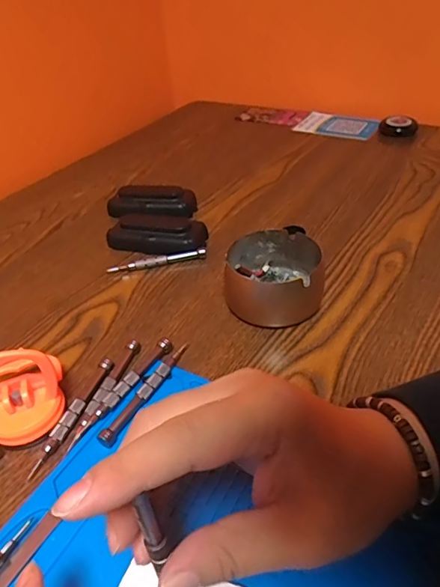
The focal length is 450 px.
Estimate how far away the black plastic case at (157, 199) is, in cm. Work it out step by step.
Edge pixels: (107, 202), (196, 201)
Real span parallel to the image plane ≈ 11.2 cm
Span in the image = √((196 - 107)² + (202 - 201)²) = 89 px
Depth = focal length × real span / span in the image = 450 × 11.2 / 89 = 56.6 cm
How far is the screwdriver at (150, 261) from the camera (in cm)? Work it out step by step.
Edge pixels: (105, 272), (206, 252)
Real span parallel to the image plane ≈ 10.7 cm
Span in the image = √((206 - 105)² + (272 - 252)²) = 103 px
Depth = focal length × real span / span in the image = 450 × 10.7 / 103 = 46.7 cm
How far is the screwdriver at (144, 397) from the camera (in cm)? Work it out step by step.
Edge pixels: (187, 344), (101, 443)
Real span parallel to the image plane ≈ 9.9 cm
Span in the image = √((187 - 101)² + (443 - 344)²) = 131 px
Depth = focal length × real span / span in the image = 450 × 9.9 / 131 = 34.0 cm
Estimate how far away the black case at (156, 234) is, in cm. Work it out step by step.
Edge pixels: (107, 232), (207, 238)
Real span parallel to the image plane ≈ 11.2 cm
Span in the image = √((207 - 107)² + (238 - 232)²) = 100 px
Depth = focal length × real span / span in the image = 450 × 11.2 / 100 = 50.4 cm
